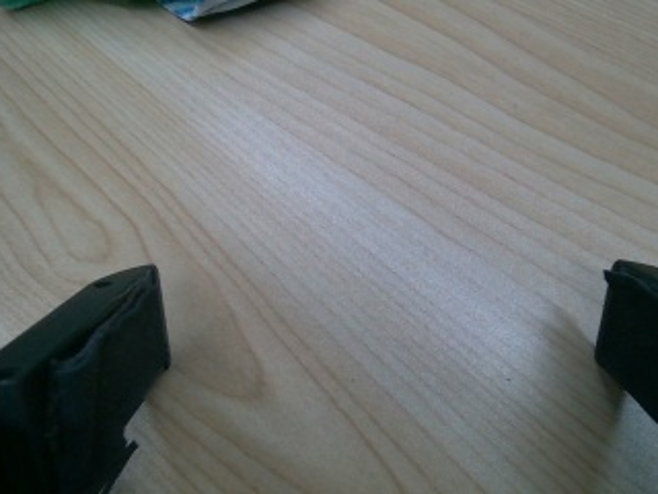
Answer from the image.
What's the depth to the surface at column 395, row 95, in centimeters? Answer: The camera is 13.1 cm from the surface at column 395, row 95.
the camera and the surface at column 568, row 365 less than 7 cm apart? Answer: No
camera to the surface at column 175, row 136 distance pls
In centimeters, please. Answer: 12.6 cm from the camera.
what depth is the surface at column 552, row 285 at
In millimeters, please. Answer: Depth: 103 mm.
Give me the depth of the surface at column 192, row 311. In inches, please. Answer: 4.1 in.
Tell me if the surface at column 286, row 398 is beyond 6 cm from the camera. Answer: Yes
